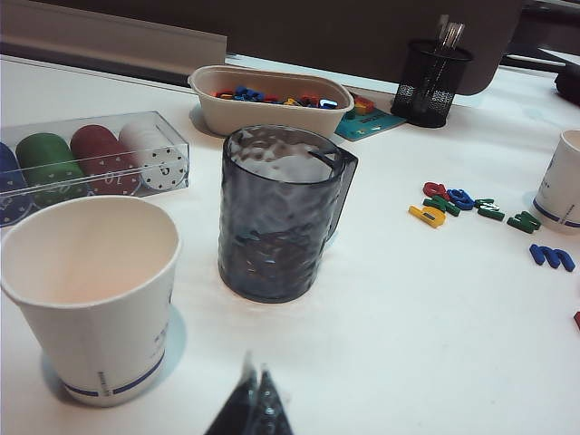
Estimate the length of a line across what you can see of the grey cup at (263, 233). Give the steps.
Actual size ~ 12.1 cm
Edge pixels: (242, 296), (299, 129)
Apparent size = sqrt((299 - 242)**2 + (296 - 129)**2) = 176 px
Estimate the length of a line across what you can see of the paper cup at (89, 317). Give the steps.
Actual size ~ 10.2 cm
Edge pixels: (89, 197), (89, 404)
Apparent size = 404 - 197 = 207 px
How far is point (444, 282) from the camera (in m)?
0.325
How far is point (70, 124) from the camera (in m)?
0.354
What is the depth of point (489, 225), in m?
0.403
